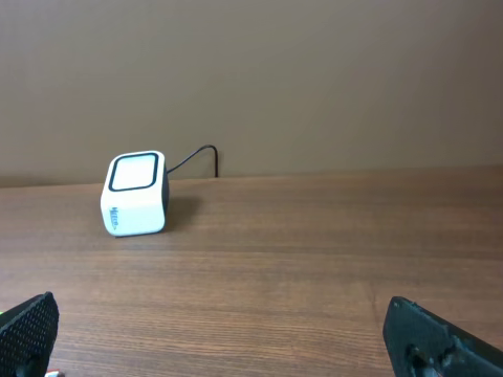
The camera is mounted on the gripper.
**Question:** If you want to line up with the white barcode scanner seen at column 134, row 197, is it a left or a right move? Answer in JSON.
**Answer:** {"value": "left"}

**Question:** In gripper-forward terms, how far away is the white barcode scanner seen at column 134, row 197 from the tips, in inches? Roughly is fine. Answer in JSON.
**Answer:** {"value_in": 14}

